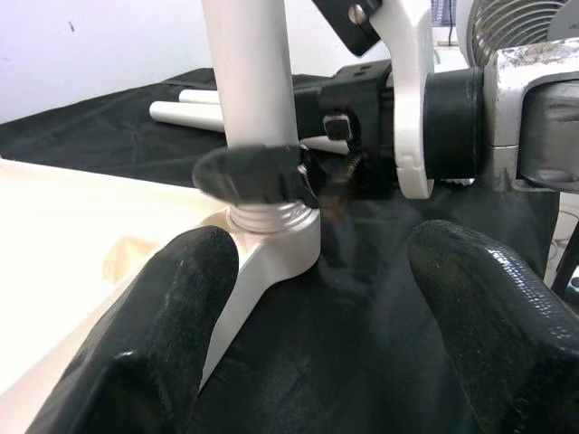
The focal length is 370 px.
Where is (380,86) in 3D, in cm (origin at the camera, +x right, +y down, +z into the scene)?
(3.4, -5.1, 14.4)

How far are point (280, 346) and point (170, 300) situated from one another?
0.429 ft

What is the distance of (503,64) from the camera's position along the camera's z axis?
4.94 inches

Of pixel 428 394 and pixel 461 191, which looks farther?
pixel 461 191

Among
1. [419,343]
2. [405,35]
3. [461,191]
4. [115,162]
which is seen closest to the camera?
[405,35]

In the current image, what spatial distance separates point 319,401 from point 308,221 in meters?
0.087

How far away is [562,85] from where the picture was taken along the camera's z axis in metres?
0.119

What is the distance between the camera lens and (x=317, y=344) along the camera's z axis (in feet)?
0.601

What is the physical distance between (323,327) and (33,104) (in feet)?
1.677

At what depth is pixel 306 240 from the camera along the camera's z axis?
20.2 cm

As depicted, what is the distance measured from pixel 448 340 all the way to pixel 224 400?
118 mm

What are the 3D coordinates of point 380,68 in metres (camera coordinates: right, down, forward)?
(0.036, -0.061, 0.152)

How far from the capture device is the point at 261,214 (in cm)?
18.2

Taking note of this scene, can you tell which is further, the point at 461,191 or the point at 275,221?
the point at 461,191

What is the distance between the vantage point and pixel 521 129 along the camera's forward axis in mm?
130

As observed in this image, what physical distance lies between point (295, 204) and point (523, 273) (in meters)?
0.127

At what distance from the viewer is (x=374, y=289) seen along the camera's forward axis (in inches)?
8.14

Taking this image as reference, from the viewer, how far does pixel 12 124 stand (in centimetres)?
46.6

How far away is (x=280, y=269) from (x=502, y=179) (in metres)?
0.119

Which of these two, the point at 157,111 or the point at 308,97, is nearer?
the point at 308,97

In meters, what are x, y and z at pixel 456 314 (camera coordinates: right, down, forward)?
(0.034, 0.021, 0.077)

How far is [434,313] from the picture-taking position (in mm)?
89

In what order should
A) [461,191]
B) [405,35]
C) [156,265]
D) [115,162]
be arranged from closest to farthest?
[156,265] → [405,35] → [461,191] → [115,162]
